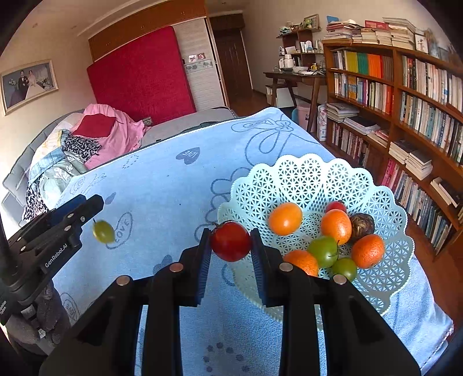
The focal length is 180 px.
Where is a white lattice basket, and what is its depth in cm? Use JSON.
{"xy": [307, 182], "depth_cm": 23.2}
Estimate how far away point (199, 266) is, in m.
0.080
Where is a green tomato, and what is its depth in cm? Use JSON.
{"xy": [323, 247], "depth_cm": 14.8}
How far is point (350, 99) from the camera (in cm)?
111.4
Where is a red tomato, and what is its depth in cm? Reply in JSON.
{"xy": [230, 240], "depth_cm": 11.0}
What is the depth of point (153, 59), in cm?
215.6
